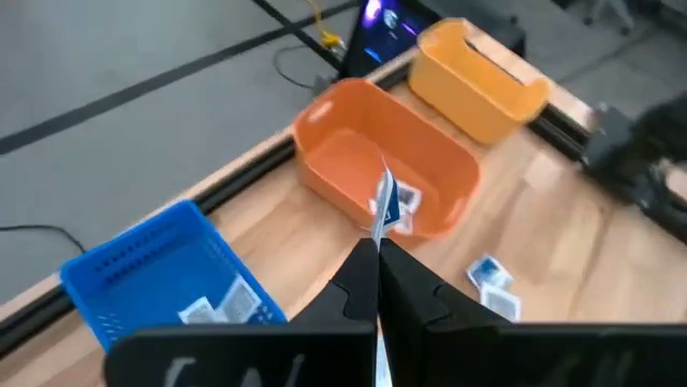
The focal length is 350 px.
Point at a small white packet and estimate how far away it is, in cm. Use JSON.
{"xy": [501, 302], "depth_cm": 40.6}
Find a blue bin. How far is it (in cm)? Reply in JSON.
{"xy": [167, 263], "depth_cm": 33.7}
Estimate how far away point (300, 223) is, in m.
0.401
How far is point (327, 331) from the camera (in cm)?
3.4
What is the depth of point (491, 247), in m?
0.450
